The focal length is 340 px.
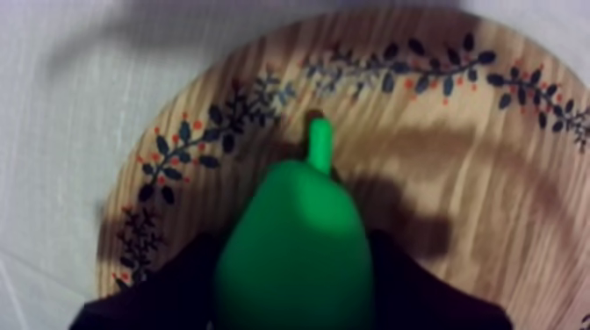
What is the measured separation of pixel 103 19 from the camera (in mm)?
124

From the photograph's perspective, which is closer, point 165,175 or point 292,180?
point 292,180

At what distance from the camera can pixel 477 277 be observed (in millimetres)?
146

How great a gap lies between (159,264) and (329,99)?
10.0 cm

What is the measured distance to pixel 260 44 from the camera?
0.120 metres

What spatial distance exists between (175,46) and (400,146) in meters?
0.101

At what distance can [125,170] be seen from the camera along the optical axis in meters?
0.128

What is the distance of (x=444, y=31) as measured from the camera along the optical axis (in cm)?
11.8

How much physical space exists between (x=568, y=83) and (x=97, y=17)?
0.713 ft

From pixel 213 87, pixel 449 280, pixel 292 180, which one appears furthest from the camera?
pixel 449 280

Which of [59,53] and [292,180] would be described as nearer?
[292,180]

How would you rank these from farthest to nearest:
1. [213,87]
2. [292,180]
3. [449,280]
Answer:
1. [449,280]
2. [213,87]
3. [292,180]

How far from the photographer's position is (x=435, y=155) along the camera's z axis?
133 mm

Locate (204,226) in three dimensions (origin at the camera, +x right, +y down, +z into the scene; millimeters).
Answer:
(-41, 25, 133)

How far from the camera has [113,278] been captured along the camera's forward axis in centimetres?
13.8

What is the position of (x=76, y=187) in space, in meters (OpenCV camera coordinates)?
(-0.111, 0.010, 0.140)

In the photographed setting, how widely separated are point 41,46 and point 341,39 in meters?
0.146

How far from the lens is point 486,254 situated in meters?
0.144

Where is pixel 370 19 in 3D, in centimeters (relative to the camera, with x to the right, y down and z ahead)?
(2.4, -5.5, 11.8)

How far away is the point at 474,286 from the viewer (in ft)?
0.484

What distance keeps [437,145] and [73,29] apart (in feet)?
0.568
